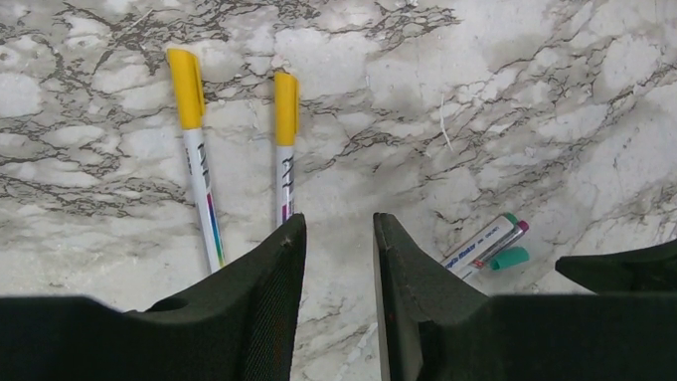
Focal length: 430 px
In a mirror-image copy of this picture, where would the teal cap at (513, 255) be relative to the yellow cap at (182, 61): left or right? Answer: left
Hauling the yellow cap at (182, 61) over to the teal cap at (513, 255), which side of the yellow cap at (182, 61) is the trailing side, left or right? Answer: left
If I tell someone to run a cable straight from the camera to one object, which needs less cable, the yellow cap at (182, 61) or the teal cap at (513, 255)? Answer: the yellow cap
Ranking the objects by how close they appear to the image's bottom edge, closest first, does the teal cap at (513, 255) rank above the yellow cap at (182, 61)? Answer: yes
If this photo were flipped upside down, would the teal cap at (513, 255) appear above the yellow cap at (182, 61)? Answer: yes
